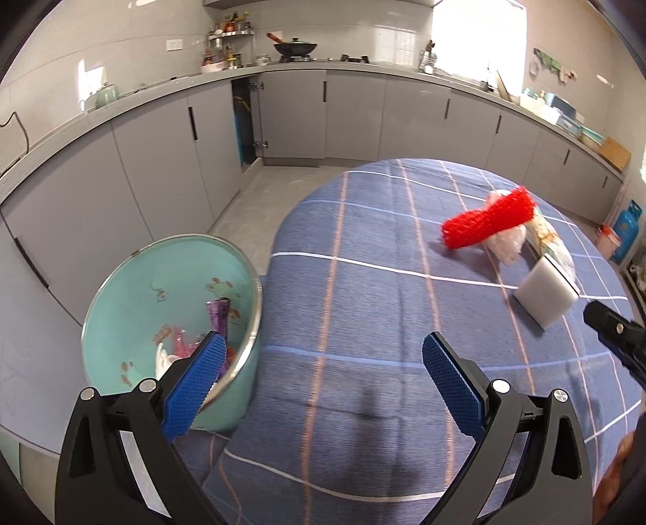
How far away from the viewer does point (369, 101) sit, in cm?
Point (369, 101) sits about 133 centimetres away.
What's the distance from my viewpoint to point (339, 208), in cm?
27 centimetres or so.
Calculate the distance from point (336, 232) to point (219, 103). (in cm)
Just about 110 centimetres.
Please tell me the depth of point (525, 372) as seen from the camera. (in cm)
14 centimetres.
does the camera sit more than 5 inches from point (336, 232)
Yes.
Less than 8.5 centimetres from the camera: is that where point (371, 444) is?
No.
